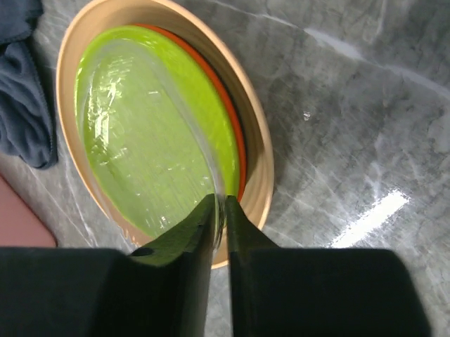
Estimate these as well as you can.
Gust hitting the lime green plate at column 155, row 129 on its outward-facing side: would it move left or right in the photo? Right
If a grasp were aimed at the exact centre of this view, on which side of the gripper would the tan plate at column 100, row 15 be, left or right? Left
The lime green plate at column 155, row 129 sits toward which compass direction, east or west, if this photo was taken with the camera level and looking north? West
